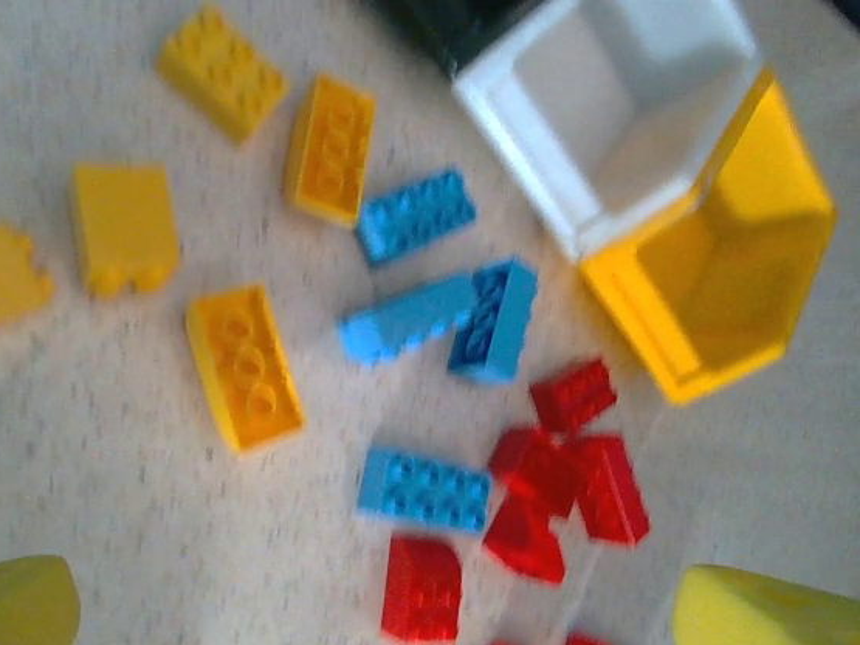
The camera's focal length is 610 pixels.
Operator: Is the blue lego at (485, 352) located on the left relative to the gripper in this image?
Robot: No
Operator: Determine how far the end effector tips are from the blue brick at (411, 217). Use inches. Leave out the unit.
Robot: 9.1
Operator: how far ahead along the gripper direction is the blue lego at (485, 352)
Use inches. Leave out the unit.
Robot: 8.3
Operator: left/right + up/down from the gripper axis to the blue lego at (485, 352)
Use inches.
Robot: right 2.2 / down 2.3
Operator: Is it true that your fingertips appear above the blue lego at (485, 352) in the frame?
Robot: No
